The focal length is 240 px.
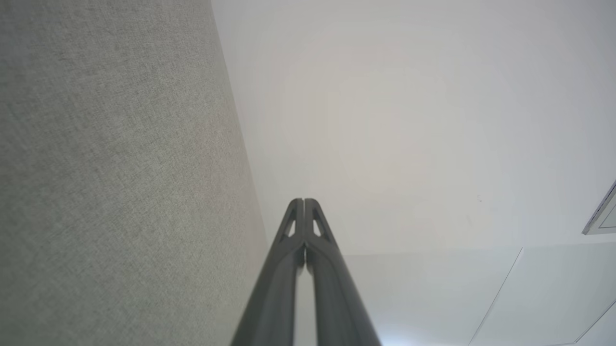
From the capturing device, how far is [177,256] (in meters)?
0.197

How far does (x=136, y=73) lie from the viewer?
16.8 centimetres

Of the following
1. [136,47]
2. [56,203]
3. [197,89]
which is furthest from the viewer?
[197,89]

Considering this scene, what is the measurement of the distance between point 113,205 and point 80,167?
0.100ft

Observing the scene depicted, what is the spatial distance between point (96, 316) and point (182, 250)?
7.8 cm

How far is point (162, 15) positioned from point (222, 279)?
0.908 ft

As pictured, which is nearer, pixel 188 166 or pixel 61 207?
pixel 61 207

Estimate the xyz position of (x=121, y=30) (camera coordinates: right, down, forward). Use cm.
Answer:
(-12.9, -9.4, 15.7)

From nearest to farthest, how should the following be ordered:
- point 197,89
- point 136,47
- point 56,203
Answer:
point 56,203
point 136,47
point 197,89

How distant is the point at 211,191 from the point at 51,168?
15.1 centimetres

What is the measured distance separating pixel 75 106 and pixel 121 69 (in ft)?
0.147

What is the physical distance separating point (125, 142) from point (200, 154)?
0.090 m

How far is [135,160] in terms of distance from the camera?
0.536 ft

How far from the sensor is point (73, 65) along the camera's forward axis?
125mm

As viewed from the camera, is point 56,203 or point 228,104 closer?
point 56,203

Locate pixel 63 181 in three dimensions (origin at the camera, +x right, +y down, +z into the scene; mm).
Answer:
(-129, 9, 118)

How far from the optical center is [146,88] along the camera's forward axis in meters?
0.176

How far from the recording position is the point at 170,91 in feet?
0.670

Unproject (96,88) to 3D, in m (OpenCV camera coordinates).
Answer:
(-0.128, -0.047, 0.137)

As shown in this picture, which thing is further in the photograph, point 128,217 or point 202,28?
point 202,28

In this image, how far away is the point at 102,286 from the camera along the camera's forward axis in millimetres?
135

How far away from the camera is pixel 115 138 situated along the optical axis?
149mm

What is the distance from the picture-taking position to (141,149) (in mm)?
169
